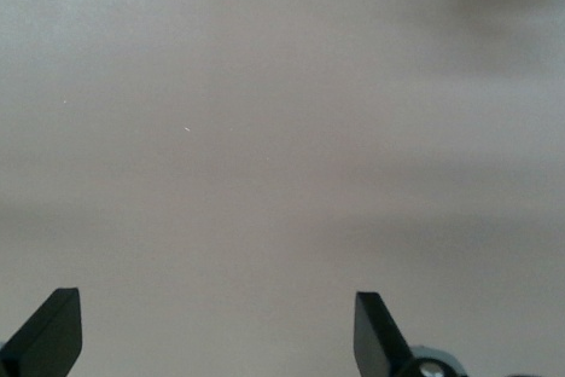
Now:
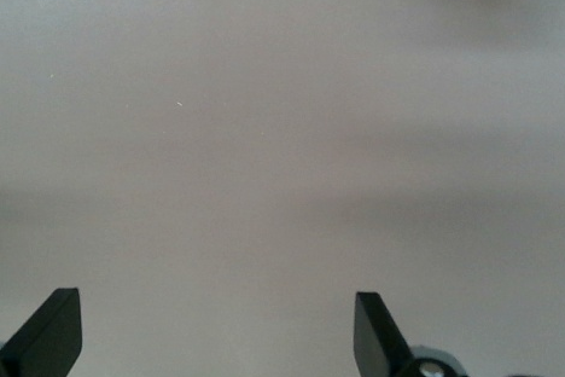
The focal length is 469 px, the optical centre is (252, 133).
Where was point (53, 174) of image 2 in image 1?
[64, 197]
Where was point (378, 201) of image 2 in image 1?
[381, 224]
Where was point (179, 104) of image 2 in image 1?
[187, 129]
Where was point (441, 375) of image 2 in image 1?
on the gripper
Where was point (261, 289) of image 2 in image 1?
[266, 312]
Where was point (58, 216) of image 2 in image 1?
[67, 239]
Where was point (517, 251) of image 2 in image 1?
[519, 275]
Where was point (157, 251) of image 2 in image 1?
[164, 274]
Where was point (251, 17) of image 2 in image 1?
[257, 46]
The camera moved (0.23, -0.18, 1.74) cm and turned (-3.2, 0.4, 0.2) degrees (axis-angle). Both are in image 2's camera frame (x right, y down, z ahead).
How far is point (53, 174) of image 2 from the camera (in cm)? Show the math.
In image 1: (64, 197)
Lens distortion: small
With the camera's turn undone = (64, 197) rotated by (3.2, -0.4, -0.2) degrees = (62, 171)
Shift in x = 62 - 53 = 9 px, too small to triangulate
Depth by eye ≈ 56.5 cm
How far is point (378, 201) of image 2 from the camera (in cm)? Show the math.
In image 1: (381, 224)
Lens distortion: small
With the camera's turn undone = (381, 224) rotated by (3.2, -0.4, -0.2) degrees = (377, 197)
Shift in y = 197 - 201 = -4 px, too small to triangulate
Depth by eye ≈ 56.7 cm
